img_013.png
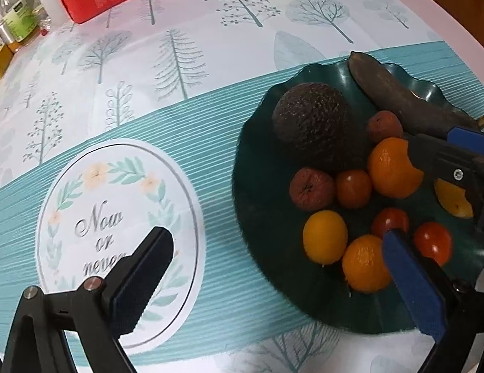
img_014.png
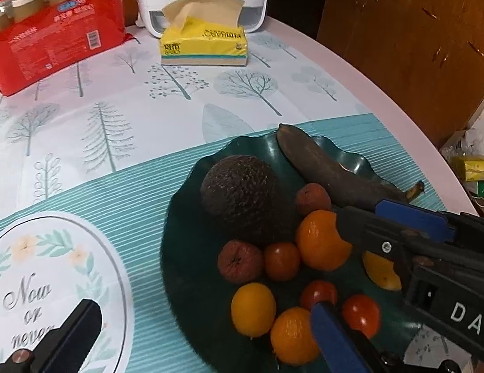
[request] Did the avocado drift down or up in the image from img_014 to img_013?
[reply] Up
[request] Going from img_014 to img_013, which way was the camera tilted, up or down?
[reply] Down
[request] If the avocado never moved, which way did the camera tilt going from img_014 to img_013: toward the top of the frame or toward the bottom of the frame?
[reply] Toward the bottom of the frame
